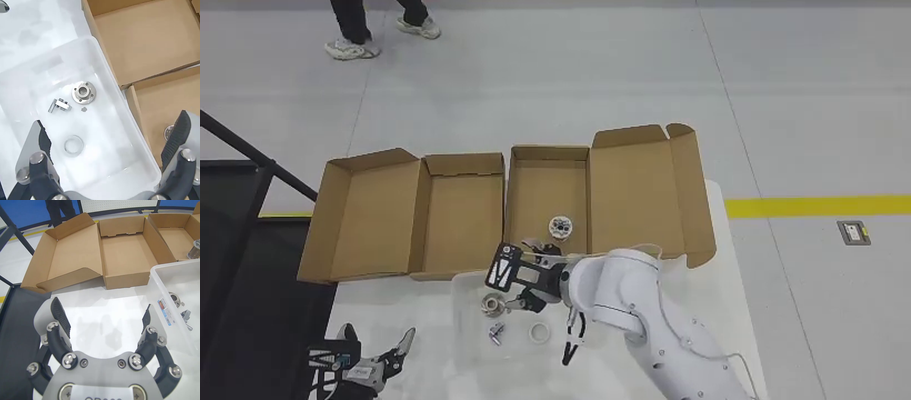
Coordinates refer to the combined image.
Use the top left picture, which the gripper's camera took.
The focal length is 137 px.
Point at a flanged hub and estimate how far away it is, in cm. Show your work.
Position in the image: (84, 93)
Edges: (71, 93), (95, 93)
Size in pixels = 95 - 71 = 24 px
Actual size: about 5.7 cm
Distance from the camera = focal length * actual size / size in pixels = 137 * 5.7 / 24 = 32.5 cm
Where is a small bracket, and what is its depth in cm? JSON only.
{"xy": [59, 105], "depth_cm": 31.8}
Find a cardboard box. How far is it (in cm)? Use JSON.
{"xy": [192, 90], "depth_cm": 35.4}
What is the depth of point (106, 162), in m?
0.331
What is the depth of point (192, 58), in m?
0.354
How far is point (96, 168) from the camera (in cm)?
32.8
